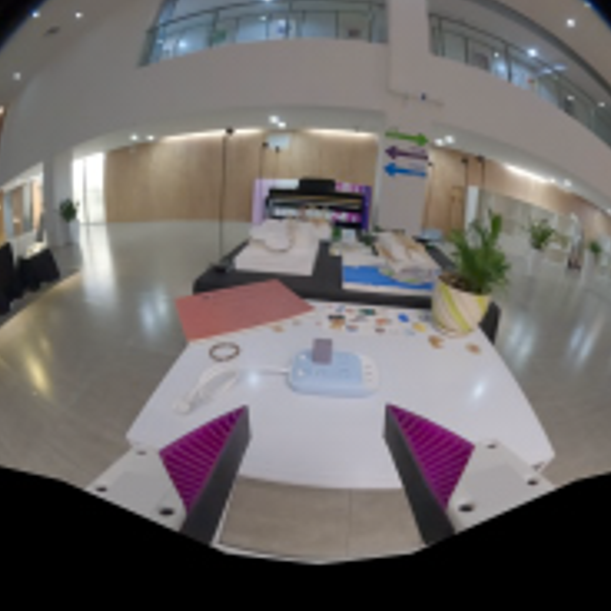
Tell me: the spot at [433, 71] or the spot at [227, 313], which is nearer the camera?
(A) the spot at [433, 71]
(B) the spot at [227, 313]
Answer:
(B)
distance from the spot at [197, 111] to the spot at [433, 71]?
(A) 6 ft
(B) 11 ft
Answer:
(B)
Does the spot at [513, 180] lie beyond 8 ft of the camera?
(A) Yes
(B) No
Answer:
(A)
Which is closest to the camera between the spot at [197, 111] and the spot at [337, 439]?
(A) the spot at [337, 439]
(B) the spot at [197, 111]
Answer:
(A)
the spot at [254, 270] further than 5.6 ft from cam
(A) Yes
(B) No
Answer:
(B)
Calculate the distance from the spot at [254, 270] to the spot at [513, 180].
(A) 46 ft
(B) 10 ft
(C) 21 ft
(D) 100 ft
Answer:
(C)
